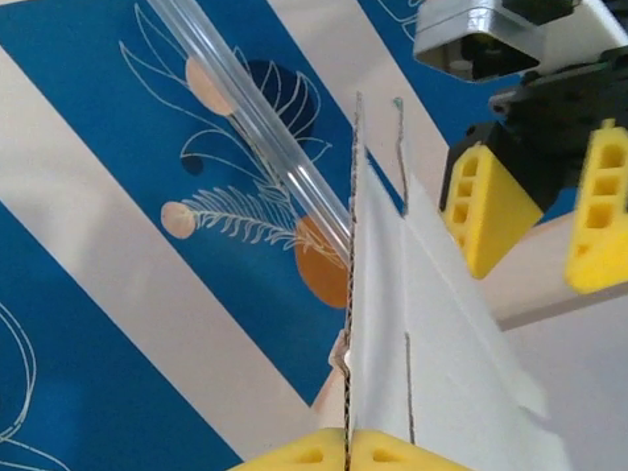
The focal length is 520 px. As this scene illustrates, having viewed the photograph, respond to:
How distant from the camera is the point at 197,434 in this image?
0.58m

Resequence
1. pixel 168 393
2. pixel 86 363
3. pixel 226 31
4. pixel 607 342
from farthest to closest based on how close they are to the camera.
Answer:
pixel 226 31, pixel 607 342, pixel 168 393, pixel 86 363

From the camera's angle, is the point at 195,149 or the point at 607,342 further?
the point at 195,149

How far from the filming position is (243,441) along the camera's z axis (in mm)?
617

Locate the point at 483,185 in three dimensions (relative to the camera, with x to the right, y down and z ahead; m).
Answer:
(0.082, -0.024, 0.247)

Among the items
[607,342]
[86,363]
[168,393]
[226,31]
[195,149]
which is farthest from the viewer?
[226,31]

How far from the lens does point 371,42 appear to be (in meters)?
0.72

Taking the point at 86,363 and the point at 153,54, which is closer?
the point at 86,363

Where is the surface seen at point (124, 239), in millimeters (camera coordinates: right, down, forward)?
(-219, 5, 613)

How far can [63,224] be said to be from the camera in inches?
22.39

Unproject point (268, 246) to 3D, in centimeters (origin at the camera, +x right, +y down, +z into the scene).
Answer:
(-6.7, 1.6, 77.4)

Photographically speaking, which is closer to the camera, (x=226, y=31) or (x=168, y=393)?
(x=168, y=393)

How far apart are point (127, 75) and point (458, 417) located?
0.68m

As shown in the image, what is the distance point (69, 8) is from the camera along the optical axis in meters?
0.68

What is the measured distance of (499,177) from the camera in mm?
251

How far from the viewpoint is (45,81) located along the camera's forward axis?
0.62 meters

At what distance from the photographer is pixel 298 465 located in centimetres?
7.6

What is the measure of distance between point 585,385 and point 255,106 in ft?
2.00

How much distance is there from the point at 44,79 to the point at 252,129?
303mm

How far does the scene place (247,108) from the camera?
826 millimetres

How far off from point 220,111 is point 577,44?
650mm

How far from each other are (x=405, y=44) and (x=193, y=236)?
379 millimetres

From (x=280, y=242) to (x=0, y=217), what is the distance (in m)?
0.37
